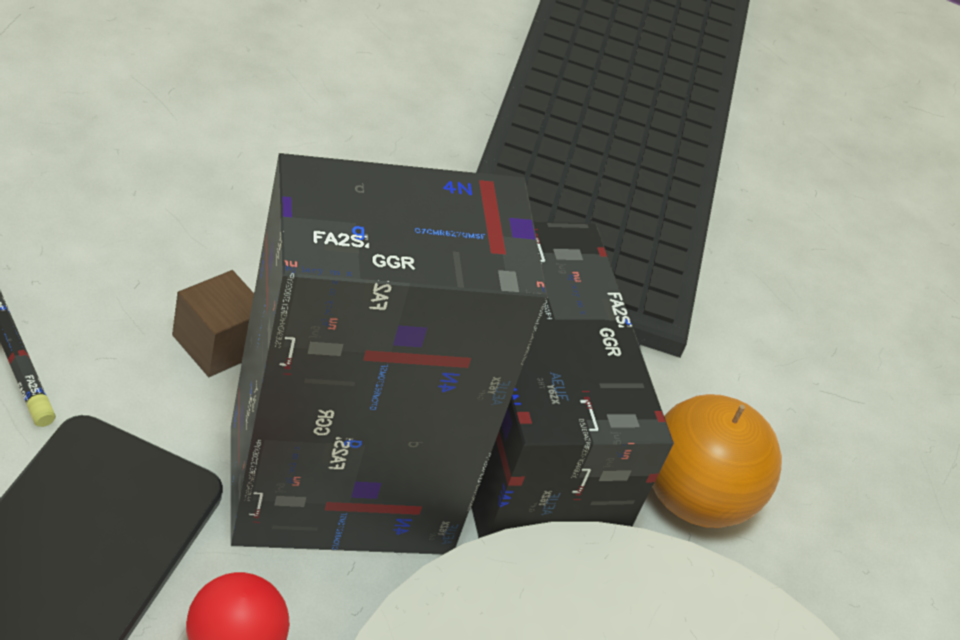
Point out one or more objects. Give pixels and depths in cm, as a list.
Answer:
- box (379, 353): 56.9 cm

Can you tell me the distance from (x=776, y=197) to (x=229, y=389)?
361mm

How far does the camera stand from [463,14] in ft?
3.13

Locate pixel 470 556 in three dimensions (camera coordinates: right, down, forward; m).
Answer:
(-0.004, 0.099, 0.645)

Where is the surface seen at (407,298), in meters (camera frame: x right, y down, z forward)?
(-0.026, -0.008, 0.549)

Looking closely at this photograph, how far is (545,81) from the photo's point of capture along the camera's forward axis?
0.90 meters

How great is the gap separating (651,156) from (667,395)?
166 millimetres

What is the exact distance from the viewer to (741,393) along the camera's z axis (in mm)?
780

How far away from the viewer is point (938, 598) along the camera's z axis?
0.72 m

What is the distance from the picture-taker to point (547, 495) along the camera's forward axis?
651mm

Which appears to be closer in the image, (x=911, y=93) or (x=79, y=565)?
(x=79, y=565)

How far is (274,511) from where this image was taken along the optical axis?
2.076 ft

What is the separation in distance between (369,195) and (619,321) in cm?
15.9

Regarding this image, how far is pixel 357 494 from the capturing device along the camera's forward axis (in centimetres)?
63.0

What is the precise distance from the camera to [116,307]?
2.379ft

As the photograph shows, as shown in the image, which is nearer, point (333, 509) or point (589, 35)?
point (333, 509)

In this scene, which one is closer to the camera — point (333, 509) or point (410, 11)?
point (333, 509)

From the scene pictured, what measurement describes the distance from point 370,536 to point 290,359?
0.388ft
